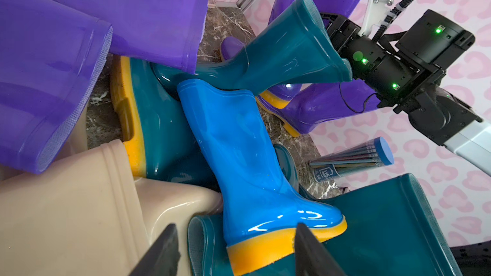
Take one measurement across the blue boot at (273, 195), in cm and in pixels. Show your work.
True size ≈ 26.0 cm
Edges: (241, 90), (291, 253)
Size in the image = sqrt((291 - 241)^2 + (253 - 90)^2) = 170 px
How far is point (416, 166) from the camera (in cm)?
66.0
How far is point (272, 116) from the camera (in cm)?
64.0
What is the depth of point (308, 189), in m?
0.622
